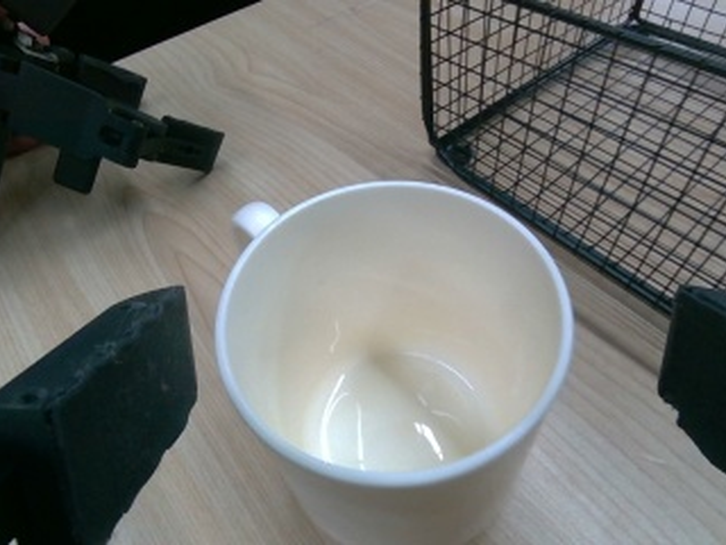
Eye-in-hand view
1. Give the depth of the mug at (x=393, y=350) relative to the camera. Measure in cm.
Its depth is about 19.0 cm.
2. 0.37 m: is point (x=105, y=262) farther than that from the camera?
no
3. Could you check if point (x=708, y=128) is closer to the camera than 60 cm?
yes
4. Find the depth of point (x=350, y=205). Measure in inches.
Roughly 5.5 in.
